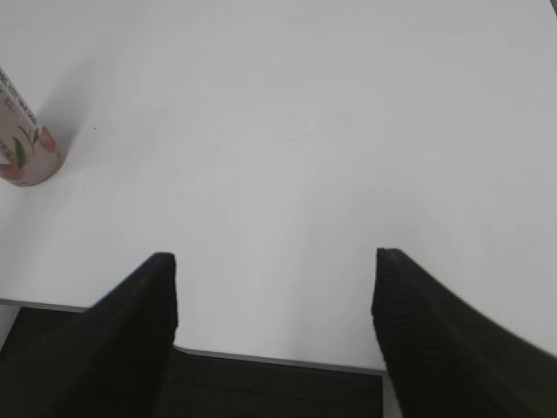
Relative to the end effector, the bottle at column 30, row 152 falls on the left.
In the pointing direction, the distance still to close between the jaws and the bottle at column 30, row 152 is 29.1 cm.
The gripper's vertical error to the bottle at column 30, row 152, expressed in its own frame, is 6.0 cm down.
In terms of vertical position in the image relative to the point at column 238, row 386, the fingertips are further up.
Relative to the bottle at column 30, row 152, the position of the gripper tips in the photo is lower.
